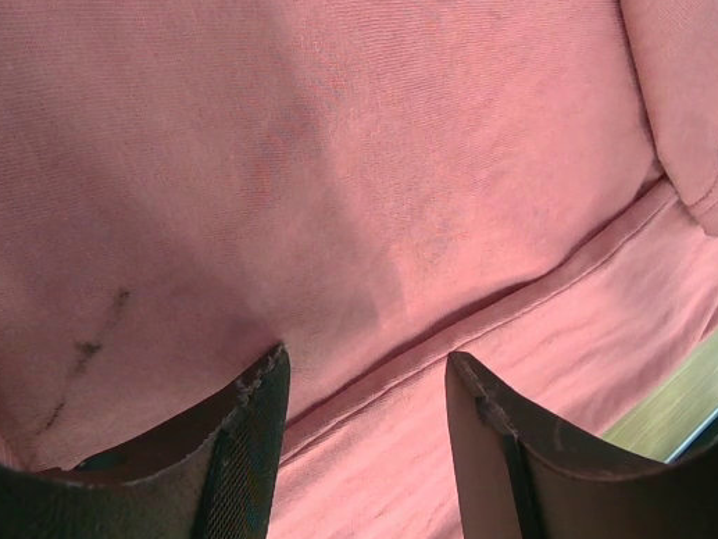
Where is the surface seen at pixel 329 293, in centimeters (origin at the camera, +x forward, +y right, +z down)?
(14.9, -0.8, 0.7)

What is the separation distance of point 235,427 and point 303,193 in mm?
61

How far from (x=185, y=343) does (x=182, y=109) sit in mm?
54

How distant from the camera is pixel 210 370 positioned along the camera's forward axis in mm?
138

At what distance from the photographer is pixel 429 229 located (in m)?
0.16

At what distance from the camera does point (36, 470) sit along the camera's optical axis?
12.2cm

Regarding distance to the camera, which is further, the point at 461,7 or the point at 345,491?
the point at 345,491

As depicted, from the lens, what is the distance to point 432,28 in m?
0.13

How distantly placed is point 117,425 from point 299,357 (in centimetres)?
4.8

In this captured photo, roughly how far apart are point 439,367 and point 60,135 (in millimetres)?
129

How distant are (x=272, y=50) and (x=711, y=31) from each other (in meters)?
0.14

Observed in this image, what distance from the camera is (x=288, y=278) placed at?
0.458 ft

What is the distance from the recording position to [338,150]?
133 millimetres

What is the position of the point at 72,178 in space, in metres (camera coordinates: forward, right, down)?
(0.104, -0.053, -0.017)

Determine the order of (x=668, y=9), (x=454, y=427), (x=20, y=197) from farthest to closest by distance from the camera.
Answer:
(x=668, y=9), (x=454, y=427), (x=20, y=197)

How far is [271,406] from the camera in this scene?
0.399ft

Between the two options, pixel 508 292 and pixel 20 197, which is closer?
pixel 20 197

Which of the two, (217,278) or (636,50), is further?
(636,50)

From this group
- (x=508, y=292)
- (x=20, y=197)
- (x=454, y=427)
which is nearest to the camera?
(x=20, y=197)

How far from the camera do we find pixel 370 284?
6.13 inches

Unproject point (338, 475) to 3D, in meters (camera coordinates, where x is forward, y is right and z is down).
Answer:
(0.180, -0.007, 0.069)

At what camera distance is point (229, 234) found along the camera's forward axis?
12.6 cm

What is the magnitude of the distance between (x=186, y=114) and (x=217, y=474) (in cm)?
7.0
